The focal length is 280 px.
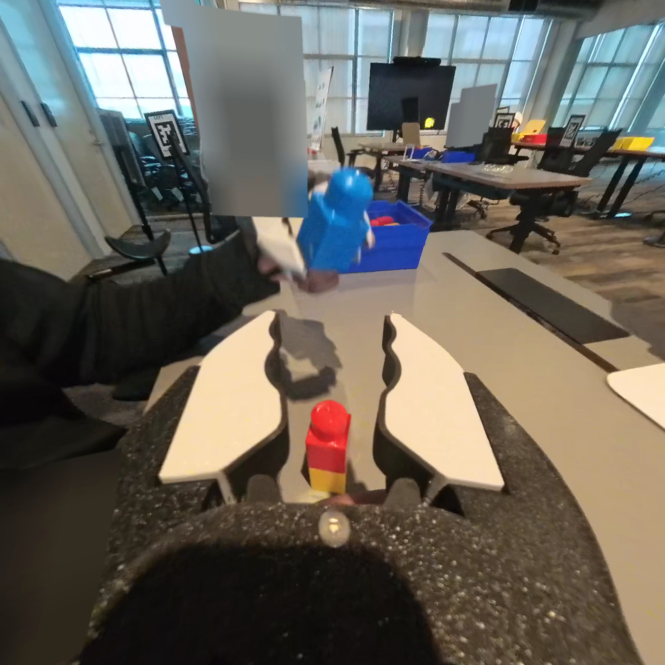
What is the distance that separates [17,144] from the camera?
83.95 inches

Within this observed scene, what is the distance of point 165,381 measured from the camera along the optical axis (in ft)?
1.18

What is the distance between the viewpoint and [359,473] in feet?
0.87

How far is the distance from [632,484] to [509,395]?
12.0cm

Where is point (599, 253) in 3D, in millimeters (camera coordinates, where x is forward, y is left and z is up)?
(2721, -2606, 772)

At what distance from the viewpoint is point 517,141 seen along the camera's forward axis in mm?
4404

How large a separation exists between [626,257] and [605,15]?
550.2cm

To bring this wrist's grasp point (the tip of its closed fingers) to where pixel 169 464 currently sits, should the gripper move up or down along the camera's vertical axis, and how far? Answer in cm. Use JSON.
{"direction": "down", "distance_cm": 4.0}

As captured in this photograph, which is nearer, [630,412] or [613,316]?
[630,412]

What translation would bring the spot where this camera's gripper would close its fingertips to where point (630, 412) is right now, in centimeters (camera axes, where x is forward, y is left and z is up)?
(17.2, -33.7, -10.1)

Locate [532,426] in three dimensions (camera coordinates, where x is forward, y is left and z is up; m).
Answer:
(0.304, -0.218, -0.102)

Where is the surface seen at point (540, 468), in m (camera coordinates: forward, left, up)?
(0.062, -0.046, -0.030)

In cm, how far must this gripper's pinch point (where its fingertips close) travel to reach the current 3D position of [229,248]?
23.7

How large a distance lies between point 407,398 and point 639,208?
19.767ft

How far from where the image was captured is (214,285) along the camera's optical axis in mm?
338

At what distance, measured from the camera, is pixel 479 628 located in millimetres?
38

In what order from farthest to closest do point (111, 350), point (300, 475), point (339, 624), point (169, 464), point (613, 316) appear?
point (613, 316)
point (111, 350)
point (300, 475)
point (169, 464)
point (339, 624)

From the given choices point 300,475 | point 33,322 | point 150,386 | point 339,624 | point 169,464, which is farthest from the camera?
point 150,386

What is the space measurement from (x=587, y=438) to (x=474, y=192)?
8.726 ft

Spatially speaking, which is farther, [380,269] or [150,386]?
[380,269]

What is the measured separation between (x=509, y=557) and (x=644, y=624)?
272mm

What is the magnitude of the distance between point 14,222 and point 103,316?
8.728 feet

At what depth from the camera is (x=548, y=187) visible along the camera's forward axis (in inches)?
86.92

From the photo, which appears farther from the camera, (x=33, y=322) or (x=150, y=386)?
(x=150, y=386)

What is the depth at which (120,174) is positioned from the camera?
11.059 feet

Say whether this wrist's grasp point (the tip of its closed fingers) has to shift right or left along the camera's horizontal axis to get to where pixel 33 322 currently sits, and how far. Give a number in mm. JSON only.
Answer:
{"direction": "left", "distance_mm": 316}

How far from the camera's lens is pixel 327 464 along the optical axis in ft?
0.73
